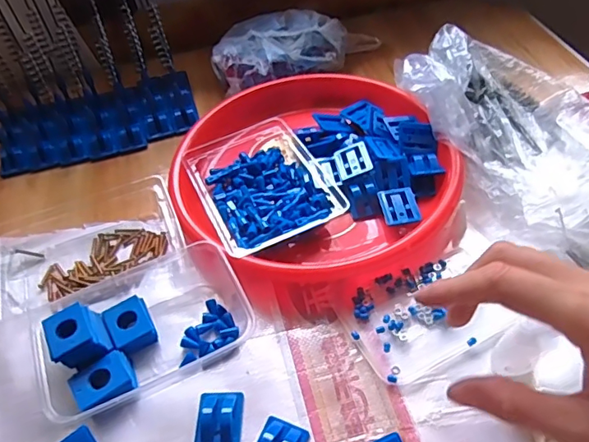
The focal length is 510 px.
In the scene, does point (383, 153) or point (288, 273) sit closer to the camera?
point (288, 273)

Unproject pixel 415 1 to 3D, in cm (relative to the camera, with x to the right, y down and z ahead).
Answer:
(19.9, -36.3, 82.8)

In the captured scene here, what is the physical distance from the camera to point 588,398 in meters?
0.206

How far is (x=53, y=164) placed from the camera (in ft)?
2.051

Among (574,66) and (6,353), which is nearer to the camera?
(6,353)

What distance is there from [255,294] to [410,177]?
19.9 cm

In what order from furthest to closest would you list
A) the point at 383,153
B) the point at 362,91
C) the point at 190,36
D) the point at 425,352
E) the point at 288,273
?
the point at 190,36, the point at 362,91, the point at 383,153, the point at 288,273, the point at 425,352

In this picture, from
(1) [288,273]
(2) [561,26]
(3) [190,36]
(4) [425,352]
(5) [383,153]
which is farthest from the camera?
(2) [561,26]

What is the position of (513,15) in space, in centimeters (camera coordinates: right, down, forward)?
(34.5, -32.5, 78.7)

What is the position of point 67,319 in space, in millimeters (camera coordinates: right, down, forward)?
(-186, 81, 428)

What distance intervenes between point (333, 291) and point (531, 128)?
30.0cm

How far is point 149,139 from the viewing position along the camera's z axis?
64.5cm

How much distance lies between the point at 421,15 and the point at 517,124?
1.030 ft

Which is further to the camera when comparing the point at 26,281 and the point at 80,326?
the point at 26,281

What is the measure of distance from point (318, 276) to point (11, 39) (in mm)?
450

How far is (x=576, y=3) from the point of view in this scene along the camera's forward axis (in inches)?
37.46

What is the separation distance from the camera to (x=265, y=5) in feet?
2.515

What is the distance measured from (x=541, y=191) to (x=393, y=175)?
144 mm

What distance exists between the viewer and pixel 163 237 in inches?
20.84

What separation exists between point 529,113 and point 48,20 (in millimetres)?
577

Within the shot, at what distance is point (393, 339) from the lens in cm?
42.7

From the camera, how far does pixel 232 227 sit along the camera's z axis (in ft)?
1.632

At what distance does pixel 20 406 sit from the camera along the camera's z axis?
0.422m
